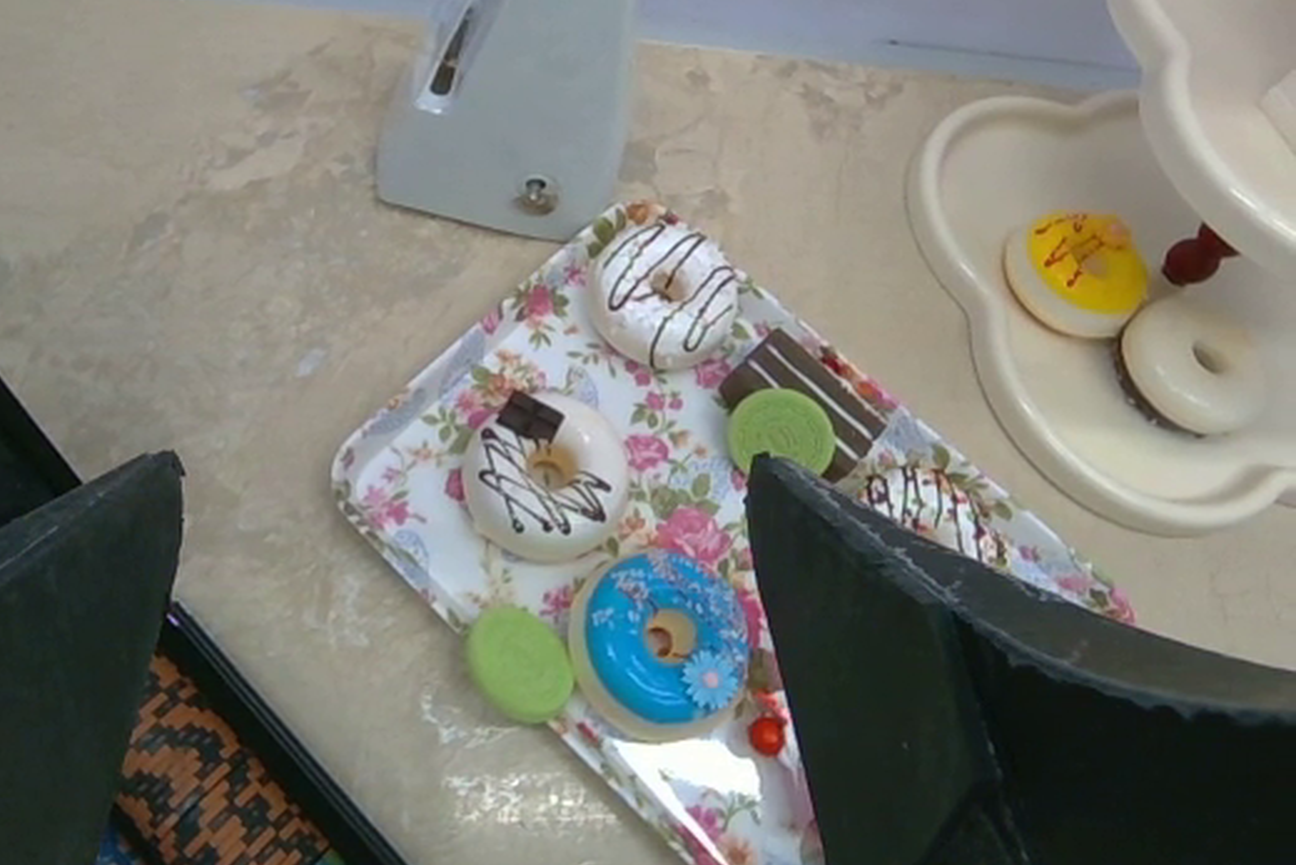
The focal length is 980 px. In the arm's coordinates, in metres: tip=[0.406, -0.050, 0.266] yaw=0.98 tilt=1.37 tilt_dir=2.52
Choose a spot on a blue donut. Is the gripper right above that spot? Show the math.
Blue donut: pixel (656, 689)
Spot straight below the gripper: (387, 711)
Error right in the image ≈ 0.094 m
Error up in the image ≈ 0.004 m
Image right, in the arm's axes = (cos(yaw), sin(yaw)) = (cos(0.98), sin(0.98)) = (0.557, 0.830)
Image up, in the arm's axes = (-sin(yaw), cos(yaw)) = (-0.830, 0.557)
Move = error right × image right + error up × image up = 0.094 × (0.557, 0.830) + 0.004 × (-0.830, 0.557) = (0.049, 0.080) m
New position = tip + move = (0.406, -0.050) + (0.049, 0.080) = (0.455, 0.030) m
Length of the move = √(0.049² + 0.080²) = 0.094 m
Lined up (within 0.02 m)? 0.094 ≥ 0.02, so no
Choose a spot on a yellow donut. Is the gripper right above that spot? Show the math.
Yellow donut: pixel (1077, 270)
Spot straight below the gripper: (387, 711)
Error right in the image ≈ 0.324 m
Error up in the image ≈ 0.201 m
Image right, in the arm's axes = (cos(yaw), sin(yaw)) = (cos(0.98), sin(0.98)) = (0.557, 0.830)
Image up, in the arm's axes = (-sin(yaw), cos(yaw)) = (-0.830, 0.557)
Move = error right × image right + error up × image up = 0.324 × (0.557, 0.830) + 0.201 × (-0.830, 0.557) = (0.014, 0.381) m
New position = tip + move = (0.406, -0.050) + (0.014, 0.381) = (0.420, 0.331) m
Length of the move = √(0.014² + 0.381²) = 0.381 m
Lined up (within 0.02 m)? 0.381 ≥ 0.02, so no
